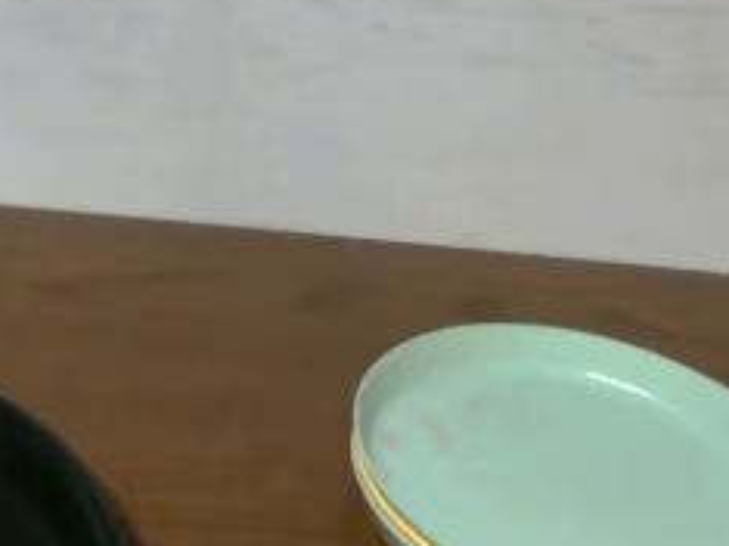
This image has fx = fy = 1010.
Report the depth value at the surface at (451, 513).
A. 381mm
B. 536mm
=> A
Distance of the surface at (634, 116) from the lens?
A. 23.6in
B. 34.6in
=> A
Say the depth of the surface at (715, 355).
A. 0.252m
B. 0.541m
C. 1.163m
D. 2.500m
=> B
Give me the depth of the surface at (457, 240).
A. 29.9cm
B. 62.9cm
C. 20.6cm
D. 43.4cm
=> B
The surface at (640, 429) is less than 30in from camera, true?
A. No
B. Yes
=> B
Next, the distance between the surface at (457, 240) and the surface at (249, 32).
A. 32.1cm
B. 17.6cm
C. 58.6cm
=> B
